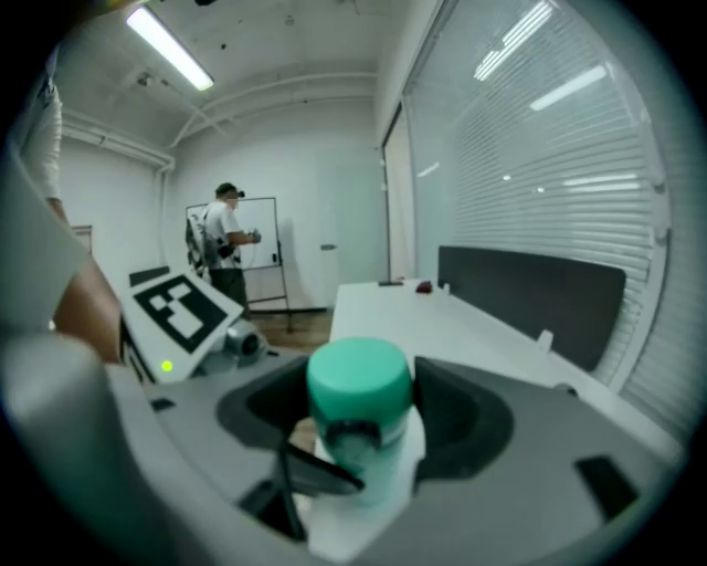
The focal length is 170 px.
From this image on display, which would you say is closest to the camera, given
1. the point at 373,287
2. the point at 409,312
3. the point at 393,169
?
the point at 409,312

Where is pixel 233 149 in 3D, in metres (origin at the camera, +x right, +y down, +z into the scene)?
(-2.110, -2.238, 2.061)

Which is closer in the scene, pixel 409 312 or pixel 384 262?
pixel 409 312

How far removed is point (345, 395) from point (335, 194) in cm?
235.1

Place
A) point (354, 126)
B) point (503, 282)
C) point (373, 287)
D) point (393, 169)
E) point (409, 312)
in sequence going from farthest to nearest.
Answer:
point (354, 126), point (393, 169), point (373, 287), point (409, 312), point (503, 282)

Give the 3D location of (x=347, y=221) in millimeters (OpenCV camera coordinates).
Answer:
(-108, -768, 2161)

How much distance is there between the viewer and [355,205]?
83.25 inches

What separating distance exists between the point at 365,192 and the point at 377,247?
75.3 cm

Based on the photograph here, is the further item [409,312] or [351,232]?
[351,232]

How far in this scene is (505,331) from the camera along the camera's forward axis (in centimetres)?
43.0

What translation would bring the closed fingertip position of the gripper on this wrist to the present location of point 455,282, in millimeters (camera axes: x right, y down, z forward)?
(508, -35, 652)

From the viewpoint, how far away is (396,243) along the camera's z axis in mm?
2315

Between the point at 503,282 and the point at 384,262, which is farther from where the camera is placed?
the point at 384,262

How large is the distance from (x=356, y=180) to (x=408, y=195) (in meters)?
0.726

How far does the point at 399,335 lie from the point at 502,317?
391 mm

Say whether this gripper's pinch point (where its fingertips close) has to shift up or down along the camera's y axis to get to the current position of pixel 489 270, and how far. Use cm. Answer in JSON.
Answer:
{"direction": "up", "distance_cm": 8.5}

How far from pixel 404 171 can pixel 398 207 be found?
21.59 inches

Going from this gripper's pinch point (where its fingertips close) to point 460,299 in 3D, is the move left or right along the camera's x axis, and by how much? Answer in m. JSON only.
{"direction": "right", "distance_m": 0.519}

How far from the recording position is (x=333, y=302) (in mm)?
2400

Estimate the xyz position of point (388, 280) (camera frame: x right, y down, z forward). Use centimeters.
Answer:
(47.2, 2.0, 235.6)

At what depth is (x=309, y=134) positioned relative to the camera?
2115 millimetres

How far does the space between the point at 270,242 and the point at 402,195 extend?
1865 mm

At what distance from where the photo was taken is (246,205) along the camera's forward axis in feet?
6.155

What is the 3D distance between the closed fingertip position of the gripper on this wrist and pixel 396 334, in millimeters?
452

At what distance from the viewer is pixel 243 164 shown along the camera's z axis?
84.21 inches

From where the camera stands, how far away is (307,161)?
7.277ft

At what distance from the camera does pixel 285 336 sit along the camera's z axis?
77.80 inches
